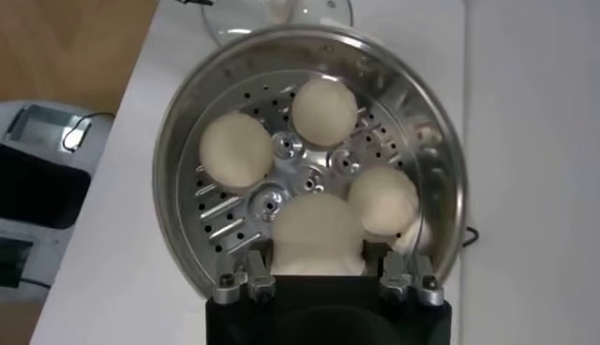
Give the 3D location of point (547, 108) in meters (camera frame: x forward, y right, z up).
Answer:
(0.614, 0.492, 0.132)

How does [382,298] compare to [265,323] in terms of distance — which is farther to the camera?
[382,298]

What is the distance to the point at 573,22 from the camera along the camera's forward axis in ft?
2.25

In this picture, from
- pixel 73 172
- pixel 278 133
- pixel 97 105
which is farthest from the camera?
pixel 97 105

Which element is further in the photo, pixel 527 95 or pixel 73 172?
pixel 73 172

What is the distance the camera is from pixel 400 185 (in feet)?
1.02

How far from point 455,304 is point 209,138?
1.491 feet

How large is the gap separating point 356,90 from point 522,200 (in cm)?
39.8

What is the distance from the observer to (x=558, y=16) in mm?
681

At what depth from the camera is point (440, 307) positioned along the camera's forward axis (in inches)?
5.69

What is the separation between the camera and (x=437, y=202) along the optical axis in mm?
320

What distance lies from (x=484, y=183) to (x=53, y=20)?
65.50 inches

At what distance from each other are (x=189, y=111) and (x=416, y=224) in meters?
0.26

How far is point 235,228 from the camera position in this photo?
0.31 m

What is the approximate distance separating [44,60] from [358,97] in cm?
142.2

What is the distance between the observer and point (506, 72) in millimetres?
614

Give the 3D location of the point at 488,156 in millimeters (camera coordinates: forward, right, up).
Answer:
(550, 335, 32)

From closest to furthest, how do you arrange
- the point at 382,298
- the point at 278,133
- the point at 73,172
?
the point at 382,298, the point at 278,133, the point at 73,172

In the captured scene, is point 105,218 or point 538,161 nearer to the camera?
point 105,218

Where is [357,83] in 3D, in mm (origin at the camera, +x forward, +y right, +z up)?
(374, 66, 110)

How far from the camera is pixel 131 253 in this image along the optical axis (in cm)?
42.1

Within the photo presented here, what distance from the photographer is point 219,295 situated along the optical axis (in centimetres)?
14.2

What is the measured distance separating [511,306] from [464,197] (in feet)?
1.07
